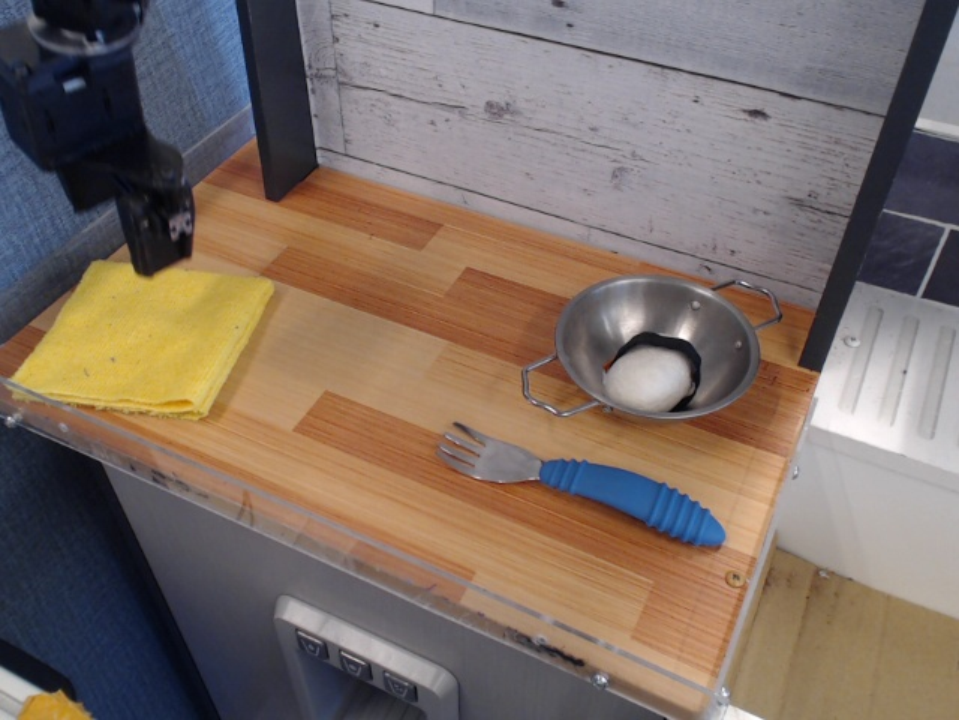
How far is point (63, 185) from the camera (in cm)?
42.3
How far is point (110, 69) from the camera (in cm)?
35.2
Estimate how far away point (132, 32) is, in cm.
34.7
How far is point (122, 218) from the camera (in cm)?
38.5
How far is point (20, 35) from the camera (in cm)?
34.0
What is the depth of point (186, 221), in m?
0.382
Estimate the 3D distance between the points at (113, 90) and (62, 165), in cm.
3.6
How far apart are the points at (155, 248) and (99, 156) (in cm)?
5.1
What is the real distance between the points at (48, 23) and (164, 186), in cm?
7.0
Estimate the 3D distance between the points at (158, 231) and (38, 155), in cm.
5.4
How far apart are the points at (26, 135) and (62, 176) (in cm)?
6.6
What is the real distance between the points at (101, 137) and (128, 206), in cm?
2.9
